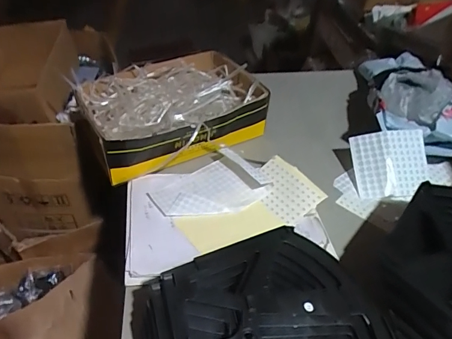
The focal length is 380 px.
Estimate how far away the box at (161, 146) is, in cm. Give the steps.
Opposite edges: (92, 146), (267, 88)
Physical span ≈ 38.5 cm
Span in the image = √((267 − 92)² + (146 − 88)²) = 184 px
Distance = focal length × physical span / span in the image = 380 × 38.5 / 184 = 79.5 cm
